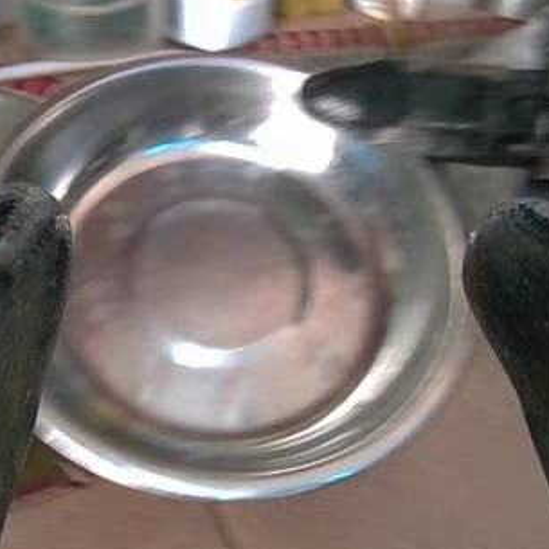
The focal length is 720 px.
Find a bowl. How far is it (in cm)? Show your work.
Pixel: (263, 335)
Opposite edges: (200, 57), (278, 493)
Apparent size = sqrt((278 - 200)^2 + (493 - 57)^2) = 443 px
Physical size: about 12.7 cm
Distance = focal length * physical size / apparent size = 720 * 12.7 / 443 = 20.6 cm
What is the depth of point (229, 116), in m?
0.237
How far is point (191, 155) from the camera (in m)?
0.237
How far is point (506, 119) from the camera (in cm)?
21.5
